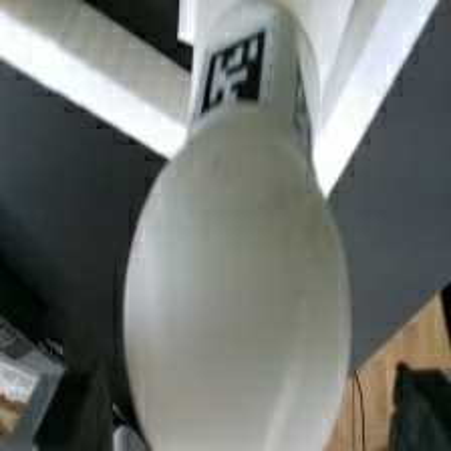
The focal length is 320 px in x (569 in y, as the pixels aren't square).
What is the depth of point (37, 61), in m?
0.186
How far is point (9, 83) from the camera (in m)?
0.237
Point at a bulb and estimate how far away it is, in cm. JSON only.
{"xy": [232, 262], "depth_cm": 6.7}
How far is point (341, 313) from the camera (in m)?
0.072
